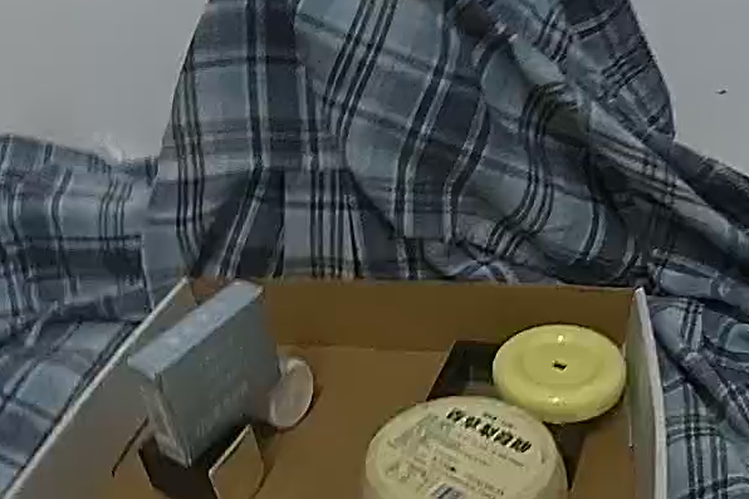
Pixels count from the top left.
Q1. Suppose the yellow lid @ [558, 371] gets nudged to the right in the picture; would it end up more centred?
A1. No.

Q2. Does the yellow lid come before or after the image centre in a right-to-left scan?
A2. Before.

